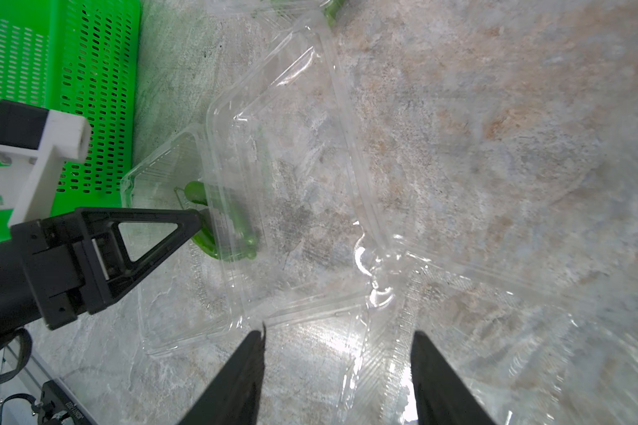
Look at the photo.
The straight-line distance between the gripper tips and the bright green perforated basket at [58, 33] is 41 centimetres.
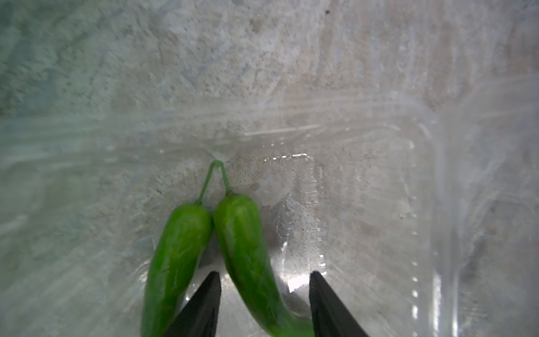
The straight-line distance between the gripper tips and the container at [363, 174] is 8 centimetres.
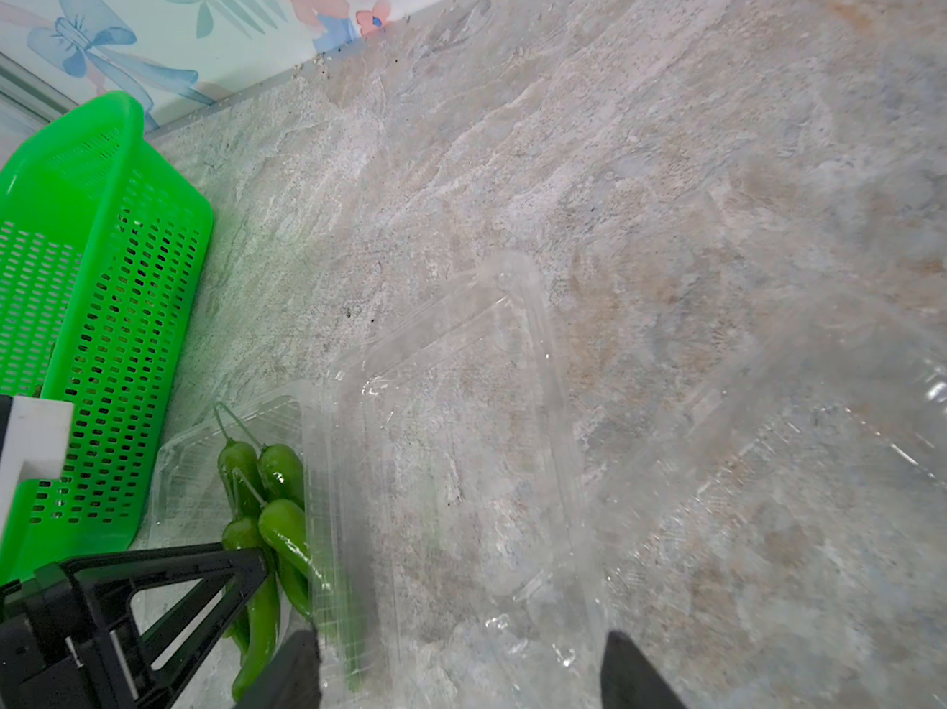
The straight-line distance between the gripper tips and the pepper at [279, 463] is 21 centimetres.
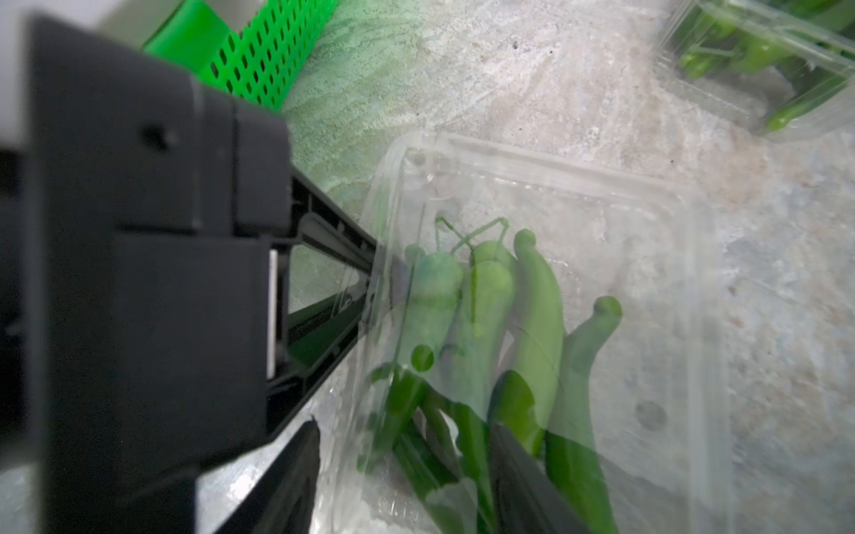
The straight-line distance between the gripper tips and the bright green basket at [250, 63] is 17 centimetres.
